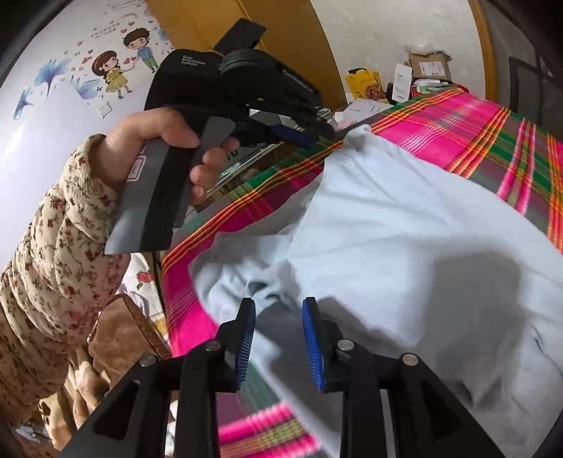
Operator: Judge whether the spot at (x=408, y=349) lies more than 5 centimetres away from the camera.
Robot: yes
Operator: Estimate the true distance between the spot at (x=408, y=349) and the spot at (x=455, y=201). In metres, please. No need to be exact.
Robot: 0.12 metres
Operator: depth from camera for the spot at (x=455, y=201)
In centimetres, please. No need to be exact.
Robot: 13 centimetres
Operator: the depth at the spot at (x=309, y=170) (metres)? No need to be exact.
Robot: 0.24 metres
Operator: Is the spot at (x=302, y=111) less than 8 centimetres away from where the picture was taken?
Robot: no
